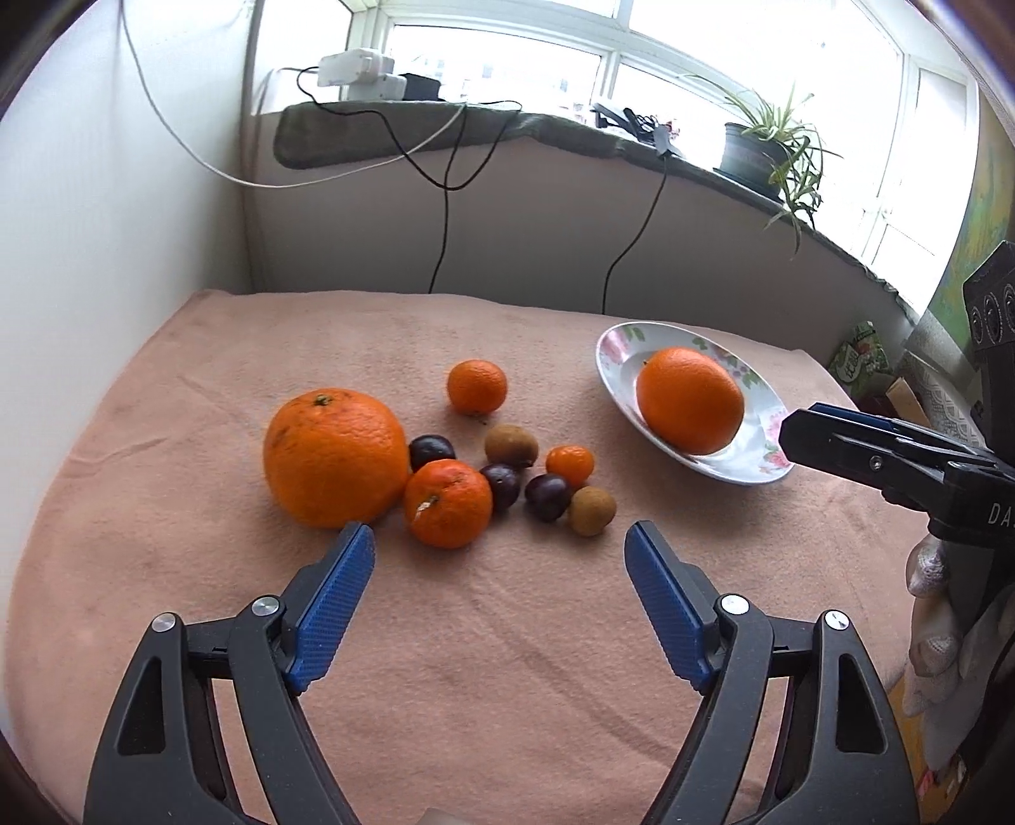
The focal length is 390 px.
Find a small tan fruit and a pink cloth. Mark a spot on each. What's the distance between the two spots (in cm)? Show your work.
Small tan fruit: at (594, 508), depth: about 18.7 cm
Pink cloth: at (502, 683), depth: about 13.4 cm
Difference across the image: about 7.9 cm
Depth difference = 18.7 - 13.4 = 5.3 cm
Total distance = sqrt(difference across the image^2 + depth difference^2) = sqrt(7.9^2 + 5.3^2) = 9.5 cm
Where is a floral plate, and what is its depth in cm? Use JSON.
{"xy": [755, 459], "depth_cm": 23.9}
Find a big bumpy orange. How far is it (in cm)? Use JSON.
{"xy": [336, 450], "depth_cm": 15.2}
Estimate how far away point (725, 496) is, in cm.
22.8
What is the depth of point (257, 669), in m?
0.051
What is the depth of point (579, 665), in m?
0.143
